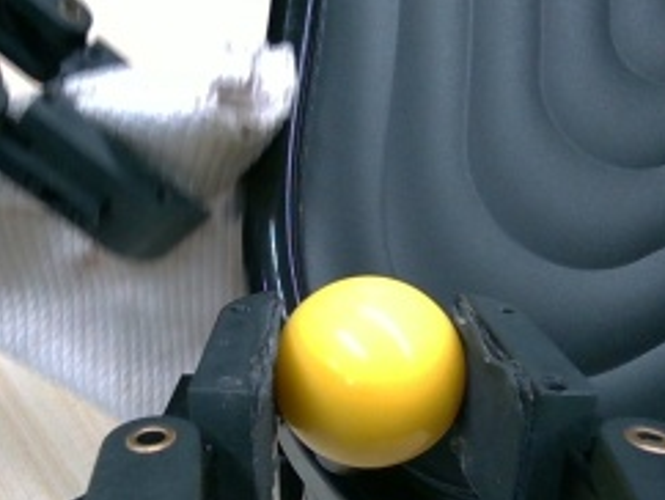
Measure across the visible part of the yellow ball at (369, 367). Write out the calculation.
Real size ~ 3.0 cm
Edges: (369, 278), (369, 465)
Apparent size = 465 - 278 = 187 px
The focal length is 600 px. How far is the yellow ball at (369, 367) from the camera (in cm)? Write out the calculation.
Depth = focal length * real size / apparent size = 600 * 3.0 / 187 = 9.6 cm
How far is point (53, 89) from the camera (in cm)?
11.3
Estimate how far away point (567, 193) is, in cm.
16.0
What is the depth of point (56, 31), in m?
0.122
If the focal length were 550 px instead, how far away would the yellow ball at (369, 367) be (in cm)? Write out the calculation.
Depth = focal length * real size / apparent size = 550 * 3.0 / 187 = 8.8 cm
